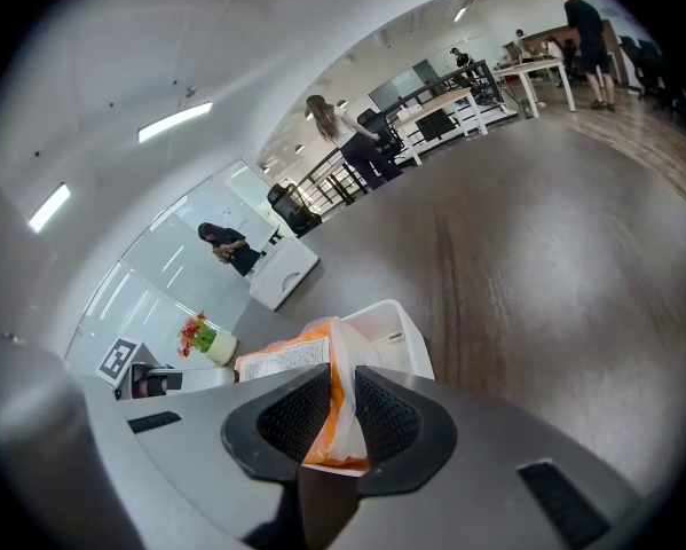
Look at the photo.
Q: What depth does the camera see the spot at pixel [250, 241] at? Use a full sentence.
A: Relative to the camera, the spot at pixel [250, 241] sits at a depth of 2.880 m.
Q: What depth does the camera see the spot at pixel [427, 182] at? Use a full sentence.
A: Relative to the camera, the spot at pixel [427, 182] sits at a depth of 0.349 m.
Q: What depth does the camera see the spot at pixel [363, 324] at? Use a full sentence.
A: Relative to the camera, the spot at pixel [363, 324] sits at a depth of 0.158 m.
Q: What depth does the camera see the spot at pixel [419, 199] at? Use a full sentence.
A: Relative to the camera, the spot at pixel [419, 199] sits at a depth of 0.325 m.
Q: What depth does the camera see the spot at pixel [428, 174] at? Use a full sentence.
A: Relative to the camera, the spot at pixel [428, 174] sits at a depth of 0.369 m.
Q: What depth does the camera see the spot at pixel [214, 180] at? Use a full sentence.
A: Relative to the camera, the spot at pixel [214, 180] sits at a depth of 2.571 m.
